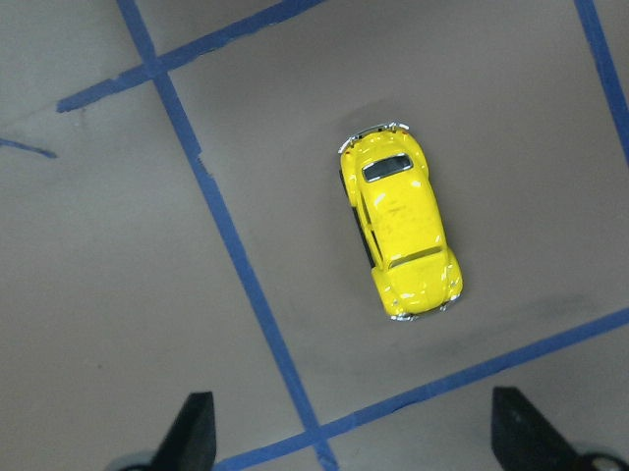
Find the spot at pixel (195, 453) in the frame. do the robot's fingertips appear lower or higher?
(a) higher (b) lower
a
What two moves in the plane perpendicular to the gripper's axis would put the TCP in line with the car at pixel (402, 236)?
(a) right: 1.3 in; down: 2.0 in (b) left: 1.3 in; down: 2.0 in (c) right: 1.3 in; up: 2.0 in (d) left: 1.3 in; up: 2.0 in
c
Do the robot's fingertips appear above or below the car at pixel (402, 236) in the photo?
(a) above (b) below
b
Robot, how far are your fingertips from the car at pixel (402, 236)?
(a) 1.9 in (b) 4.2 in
b
